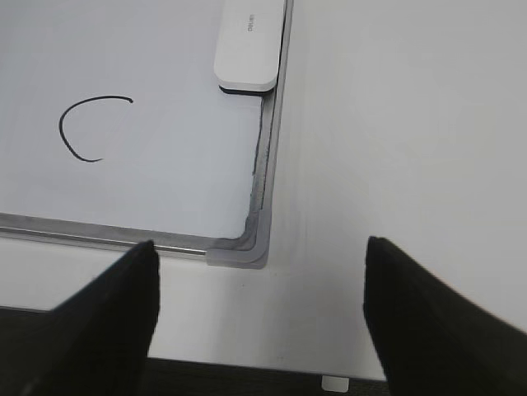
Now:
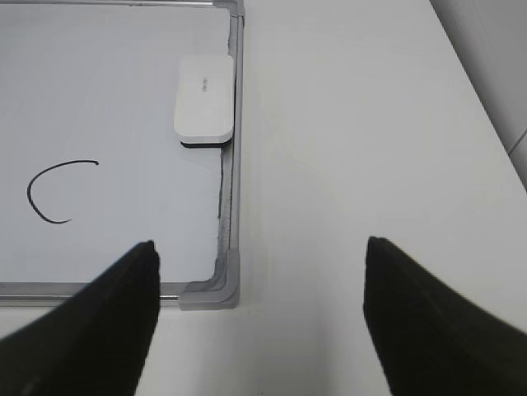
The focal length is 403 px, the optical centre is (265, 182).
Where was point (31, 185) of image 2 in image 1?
[63, 117]
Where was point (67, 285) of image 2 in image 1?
[95, 227]
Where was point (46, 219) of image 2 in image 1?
[77, 156]
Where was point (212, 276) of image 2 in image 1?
[241, 235]
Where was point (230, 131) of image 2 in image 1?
[273, 79]
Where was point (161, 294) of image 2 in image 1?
[189, 248]
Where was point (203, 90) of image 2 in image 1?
[249, 29]
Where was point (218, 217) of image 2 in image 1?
[253, 173]
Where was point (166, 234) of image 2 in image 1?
[198, 185]
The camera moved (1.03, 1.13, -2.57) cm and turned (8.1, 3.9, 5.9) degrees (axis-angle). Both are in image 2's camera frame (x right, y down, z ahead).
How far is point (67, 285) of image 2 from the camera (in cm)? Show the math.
In image 1: (95, 227)
Lens distortion: small
Corrected for the turn = (95, 227) rotated by (-8.1, -3.9, -5.9) degrees = (65, 308)
Parallax in y = 308 − 285 = 23 px
Pixels from centre = 308 − 182 = 126 px
Depth = (focal length × move down − pixels from centre × move ahead) ÷ parallax = (403 × 1.13 − 126 × (-2.57)) ÷ 23 = (455.39 − (-323.82)) ÷ 23 = 779.21 ÷ 23 = 33.9 cm
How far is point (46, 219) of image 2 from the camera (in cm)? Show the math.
In image 1: (77, 156)
Lens distortion: small
Corrected for the turn = (77, 156) rotated by (-8.1, -3.9, -5.9) degrees = (43, 235)
Parallax in y = 235 − 219 = 16 px
Pixels from centre = 235 − 182 = 53 px
Depth = (focal length × move down − pixels from centre × move ahead) ÷ parallax = (403 × 1.13 − 53 × (-2.57)) ÷ 16 = (455.39 − (-136.21)) ÷ 16 = 591.6 ÷ 16 = 37.0 cm
